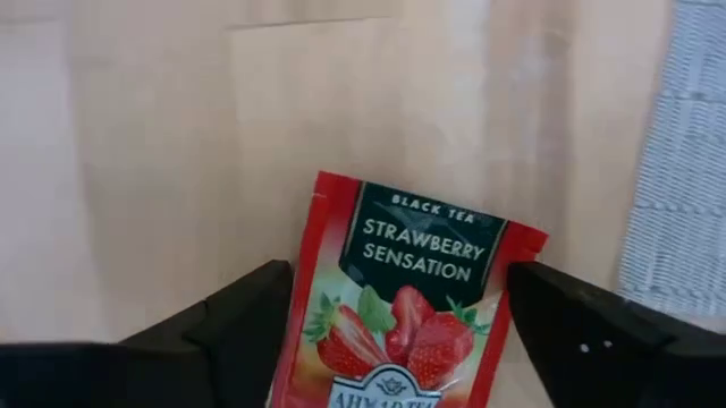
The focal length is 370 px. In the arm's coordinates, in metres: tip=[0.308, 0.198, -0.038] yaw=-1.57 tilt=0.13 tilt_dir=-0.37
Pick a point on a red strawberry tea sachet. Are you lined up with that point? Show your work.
Red strawberry tea sachet: pixel (410, 306)
Where the gripper would land: (401, 267)
Gap right in the picture ≈ 0.002 m
Gap up in the picture ≈ -0.008 m
Picture right, in the arm's axes = (cos(yaw), sin(yaw)) = (cos(-1.57), sin(-1.57)) = (0.001, -1.000)
Picture up, in the arm's axes = (-sin(yaw), cos(yaw)) = (1.000, 0.001)
Move = gap right · picture right + gap up · picture up = 0.002 · (0.001, -1.000) + (-0.008) · (1.000, 0.001) = (-0.008, -0.002) m
New position = tip + move = (0.308, 0.198) + (-0.008, -0.002) = (0.300, 0.196) m
Distance to move = √((-0.008)² + (-0.002)²) = 0.008 m
Lined up (within 0.02 m)? 0.008 < 0.02, so yes
